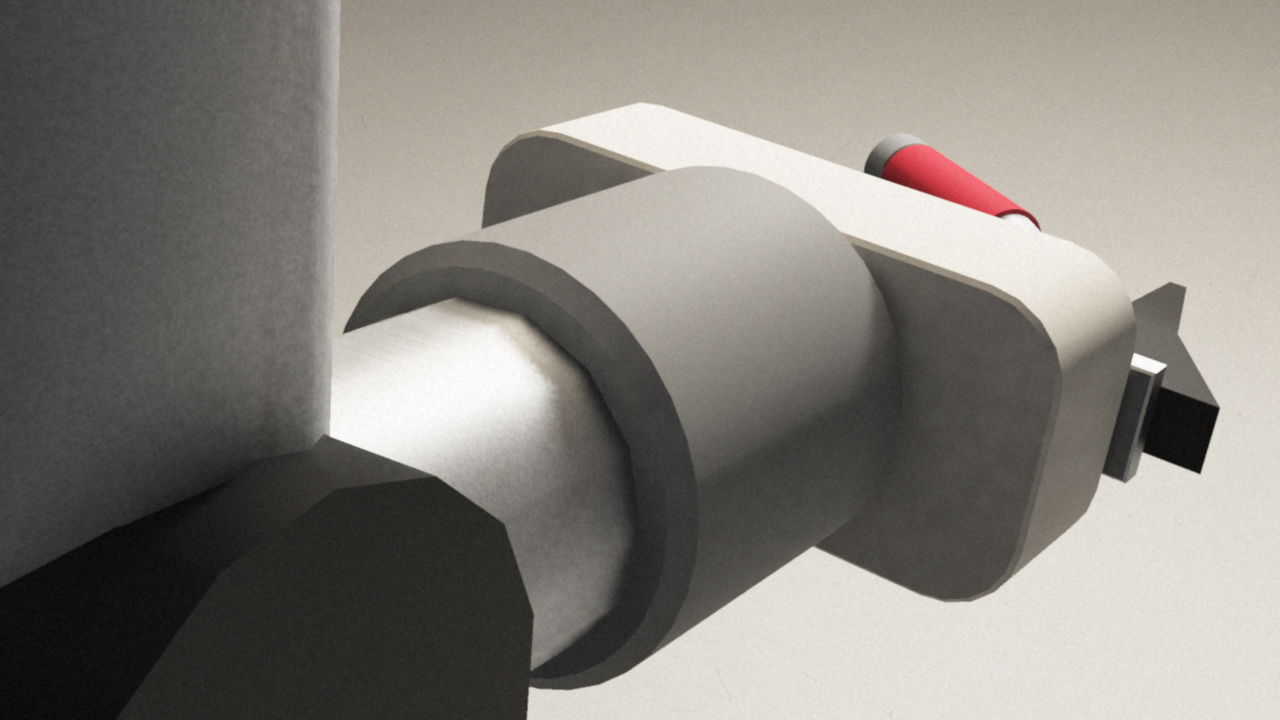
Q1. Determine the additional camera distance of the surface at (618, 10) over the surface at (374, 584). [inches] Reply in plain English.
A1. The surface at (618, 10) is 54.0in farther back.

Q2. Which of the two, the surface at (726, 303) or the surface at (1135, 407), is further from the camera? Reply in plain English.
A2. The surface at (1135, 407), it's more distant.

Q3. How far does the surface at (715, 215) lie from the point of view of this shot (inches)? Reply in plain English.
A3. That's 10.8in.

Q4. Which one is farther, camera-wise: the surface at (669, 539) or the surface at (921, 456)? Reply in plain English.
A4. The surface at (921, 456), by depth.

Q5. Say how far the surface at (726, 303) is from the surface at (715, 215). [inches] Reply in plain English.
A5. Looks like 0.8in.

